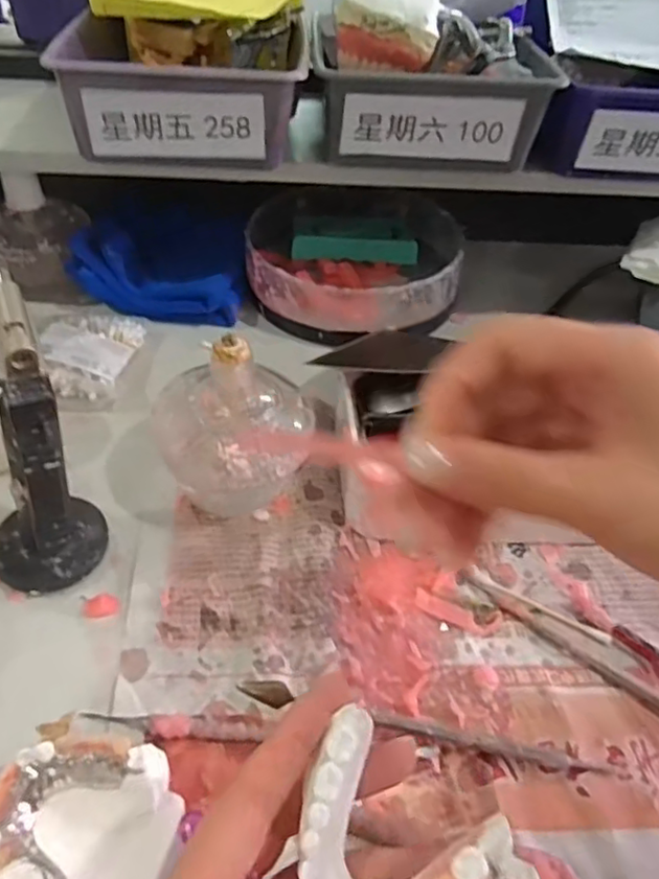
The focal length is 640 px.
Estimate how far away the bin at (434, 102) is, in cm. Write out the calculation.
Endpoints: (312, 55), (566, 84)
Actual size ≈ 17.5 cm
Size in pixels = √((566 - 312)² + (84 - 55)²) = 256 px
Distance from the camera = focal length · actual size / size in pixels = 640 · 17.5 / 256 = 43.8 cm
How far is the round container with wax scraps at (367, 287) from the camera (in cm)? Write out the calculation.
Endpoints: (245, 266), (462, 266)
Actual size ≈ 18.8 cm
Size in pixels = 462 - 245 = 217 px
Distance from the camera = focal length · actual size / size in pixels = 640 · 18.8 / 217 = 55.4 cm
